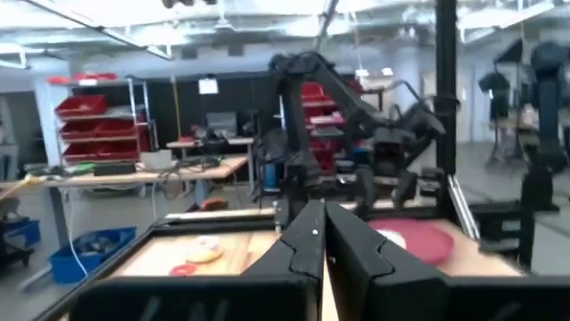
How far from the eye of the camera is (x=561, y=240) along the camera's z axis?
2.23m

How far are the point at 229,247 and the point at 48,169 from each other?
236.7cm

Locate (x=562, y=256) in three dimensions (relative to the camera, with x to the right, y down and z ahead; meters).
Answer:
(1.878, 0.647, 2.004)

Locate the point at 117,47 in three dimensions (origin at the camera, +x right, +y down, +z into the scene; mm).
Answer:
(-2290, -1546, 4312)

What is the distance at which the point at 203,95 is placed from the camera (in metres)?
4.07

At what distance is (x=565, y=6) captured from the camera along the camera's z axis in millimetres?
3468

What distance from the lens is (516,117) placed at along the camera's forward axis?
3.79 metres

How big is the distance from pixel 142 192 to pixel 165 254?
376.2cm

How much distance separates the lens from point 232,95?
407.7 cm

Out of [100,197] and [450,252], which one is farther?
[100,197]

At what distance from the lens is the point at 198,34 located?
4.25 m

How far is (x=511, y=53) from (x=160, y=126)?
4.54m

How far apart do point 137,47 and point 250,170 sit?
2.55 meters

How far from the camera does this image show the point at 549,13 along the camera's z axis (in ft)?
11.69

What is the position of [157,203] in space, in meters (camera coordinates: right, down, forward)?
(-1.405, 0.477, 3.465)

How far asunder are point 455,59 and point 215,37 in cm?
410.3

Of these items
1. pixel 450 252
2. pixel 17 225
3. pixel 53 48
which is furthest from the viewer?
pixel 53 48

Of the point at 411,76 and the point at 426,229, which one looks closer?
the point at 426,229

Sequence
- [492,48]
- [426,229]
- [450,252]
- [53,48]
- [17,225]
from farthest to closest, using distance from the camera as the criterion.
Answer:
[53,48] → [492,48] → [17,225] → [426,229] → [450,252]

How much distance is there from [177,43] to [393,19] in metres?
2.95

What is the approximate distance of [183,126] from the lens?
405.2 cm

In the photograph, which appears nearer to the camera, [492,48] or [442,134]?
[442,134]

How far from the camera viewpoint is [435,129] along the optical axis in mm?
529
